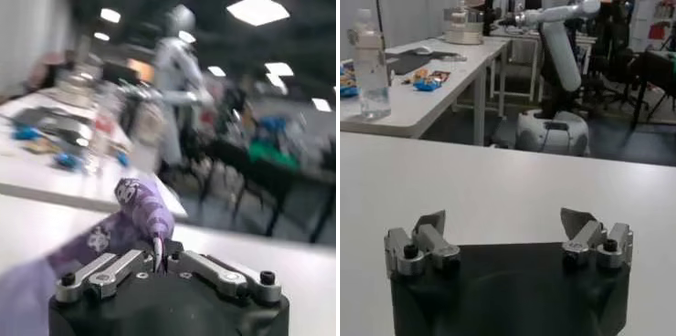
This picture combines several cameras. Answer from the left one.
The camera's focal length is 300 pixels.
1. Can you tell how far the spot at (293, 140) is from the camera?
667.7 cm
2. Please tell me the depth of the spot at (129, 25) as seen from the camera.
653.9 cm
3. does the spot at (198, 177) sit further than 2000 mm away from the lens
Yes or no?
yes
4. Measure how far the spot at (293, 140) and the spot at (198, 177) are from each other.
347.6 cm
